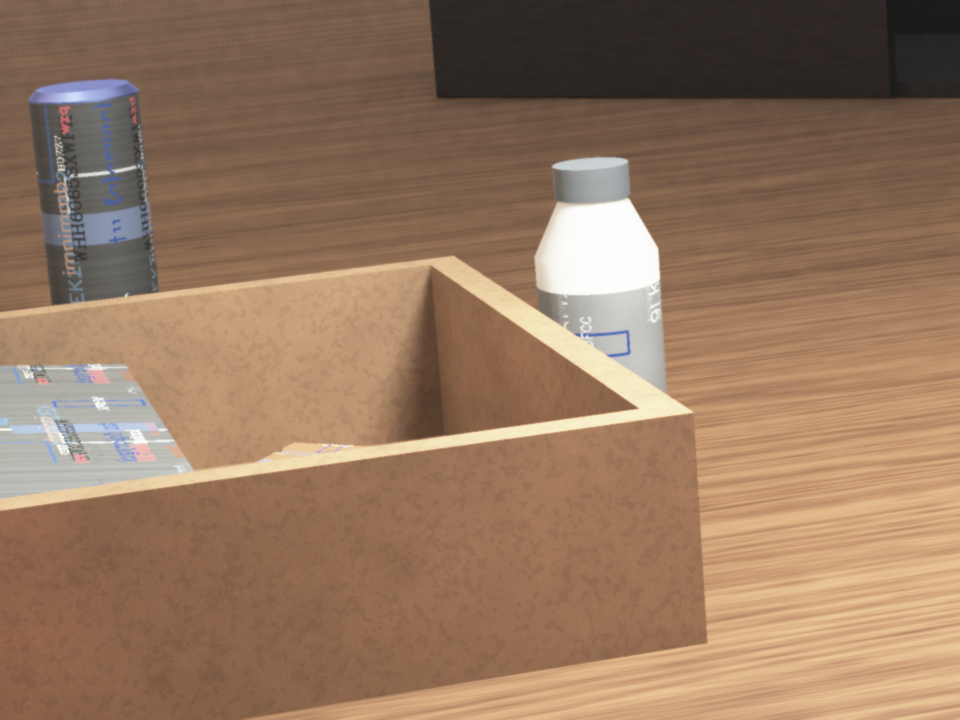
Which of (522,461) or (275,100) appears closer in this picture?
(522,461)

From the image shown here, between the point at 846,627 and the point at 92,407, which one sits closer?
the point at 846,627

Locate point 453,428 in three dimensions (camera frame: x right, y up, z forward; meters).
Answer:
(-0.011, -0.028, 1.085)

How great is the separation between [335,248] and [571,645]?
761mm

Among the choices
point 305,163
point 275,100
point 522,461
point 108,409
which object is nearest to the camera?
point 522,461

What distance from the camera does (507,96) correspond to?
2.150m

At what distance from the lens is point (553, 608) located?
2.686 ft

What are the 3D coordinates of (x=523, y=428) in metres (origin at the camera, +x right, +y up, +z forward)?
(0.013, -0.021, 0.814)

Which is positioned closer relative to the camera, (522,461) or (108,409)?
(522,461)

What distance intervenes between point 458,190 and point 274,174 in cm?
18.4

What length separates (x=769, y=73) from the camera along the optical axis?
202.6cm

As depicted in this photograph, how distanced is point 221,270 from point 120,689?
74.7 centimetres

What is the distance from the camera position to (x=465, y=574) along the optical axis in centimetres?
80.9

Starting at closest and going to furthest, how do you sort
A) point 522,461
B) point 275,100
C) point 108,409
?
point 522,461, point 108,409, point 275,100

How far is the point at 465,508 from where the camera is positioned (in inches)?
31.68

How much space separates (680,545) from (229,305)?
303mm

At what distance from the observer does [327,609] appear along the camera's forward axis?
2.624 feet

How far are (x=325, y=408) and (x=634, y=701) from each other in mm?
327

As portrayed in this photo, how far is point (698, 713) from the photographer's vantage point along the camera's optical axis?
0.775 m

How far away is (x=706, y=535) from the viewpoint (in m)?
0.946

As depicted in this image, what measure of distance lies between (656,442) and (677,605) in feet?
0.175

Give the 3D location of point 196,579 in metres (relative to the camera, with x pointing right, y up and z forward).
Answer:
(-0.084, -0.065, 0.787)

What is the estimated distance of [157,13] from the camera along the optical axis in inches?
125.40
